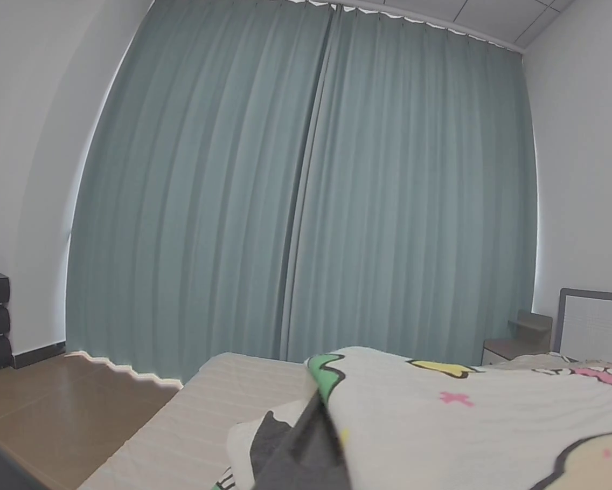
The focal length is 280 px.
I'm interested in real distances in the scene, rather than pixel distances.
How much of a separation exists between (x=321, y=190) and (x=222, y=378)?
3.696 feet

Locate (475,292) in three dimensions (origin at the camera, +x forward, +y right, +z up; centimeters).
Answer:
(159.8, 108.7, -34.1)

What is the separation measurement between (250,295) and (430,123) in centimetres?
161.1

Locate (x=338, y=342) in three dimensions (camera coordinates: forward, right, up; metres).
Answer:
(1.630, 0.177, -0.579)

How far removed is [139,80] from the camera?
1.767 meters

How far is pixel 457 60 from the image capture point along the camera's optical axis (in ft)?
5.468

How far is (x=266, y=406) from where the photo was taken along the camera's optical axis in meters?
0.947

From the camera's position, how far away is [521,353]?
1398 mm

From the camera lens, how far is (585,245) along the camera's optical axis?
3.738ft

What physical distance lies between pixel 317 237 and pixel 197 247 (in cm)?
72.9

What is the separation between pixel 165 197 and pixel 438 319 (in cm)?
189.1

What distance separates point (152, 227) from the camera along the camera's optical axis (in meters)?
1.725

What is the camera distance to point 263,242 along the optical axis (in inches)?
65.69

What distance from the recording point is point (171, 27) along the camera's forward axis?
1.779 meters

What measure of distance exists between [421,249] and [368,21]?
1791mm

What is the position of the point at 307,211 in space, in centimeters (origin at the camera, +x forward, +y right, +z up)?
(166.2, 0.5, 20.1)

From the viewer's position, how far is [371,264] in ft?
5.371

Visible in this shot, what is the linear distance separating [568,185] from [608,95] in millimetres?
644
